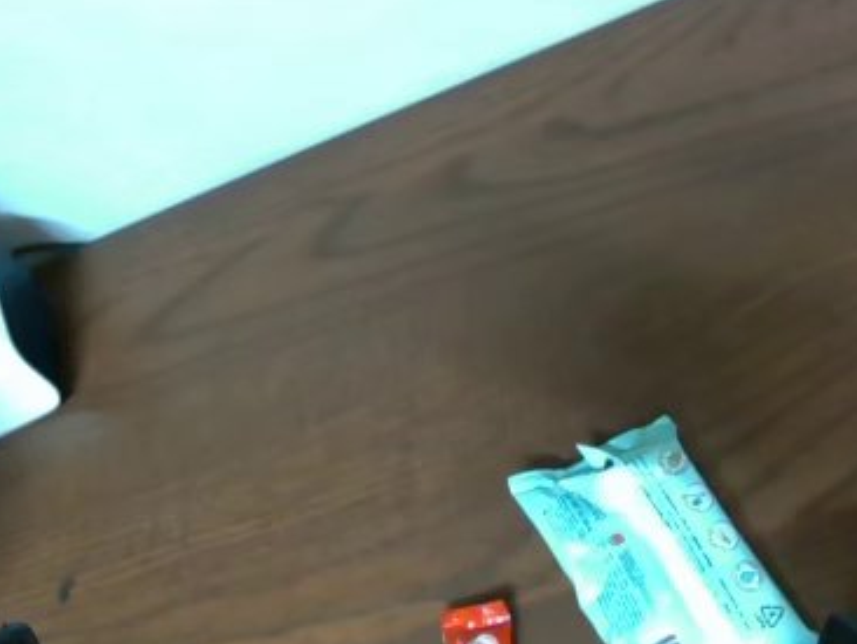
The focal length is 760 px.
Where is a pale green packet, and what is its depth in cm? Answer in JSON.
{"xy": [698, 626], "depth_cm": 32.1}
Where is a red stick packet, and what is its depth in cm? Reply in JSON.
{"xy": [476, 626], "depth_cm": 36.5}
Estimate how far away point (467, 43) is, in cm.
50.6
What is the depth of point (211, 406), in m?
0.477
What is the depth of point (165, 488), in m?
0.462
